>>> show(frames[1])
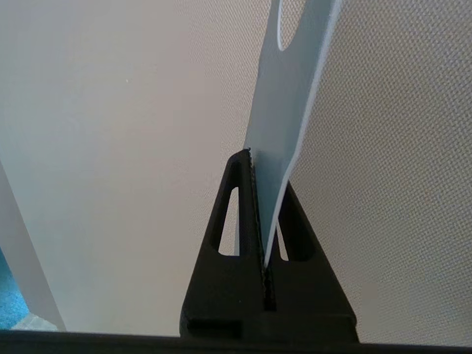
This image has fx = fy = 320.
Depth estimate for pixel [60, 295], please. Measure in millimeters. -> 825
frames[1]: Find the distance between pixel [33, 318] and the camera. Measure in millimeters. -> 1088
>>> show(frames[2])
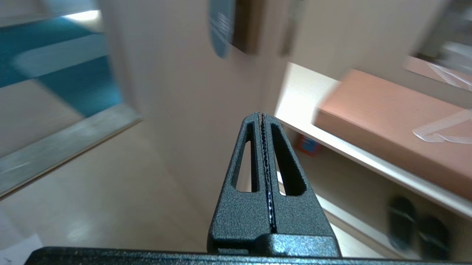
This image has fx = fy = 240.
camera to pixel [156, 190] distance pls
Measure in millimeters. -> 1143
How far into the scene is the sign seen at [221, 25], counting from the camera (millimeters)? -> 342
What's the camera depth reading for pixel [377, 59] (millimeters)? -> 1044
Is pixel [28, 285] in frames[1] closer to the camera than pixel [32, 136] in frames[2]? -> Yes.
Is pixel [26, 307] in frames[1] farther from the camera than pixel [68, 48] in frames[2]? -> No.
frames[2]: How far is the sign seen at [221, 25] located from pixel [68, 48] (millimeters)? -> 2312
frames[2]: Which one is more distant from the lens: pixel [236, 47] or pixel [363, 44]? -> pixel [363, 44]
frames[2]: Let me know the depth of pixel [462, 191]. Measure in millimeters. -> 723
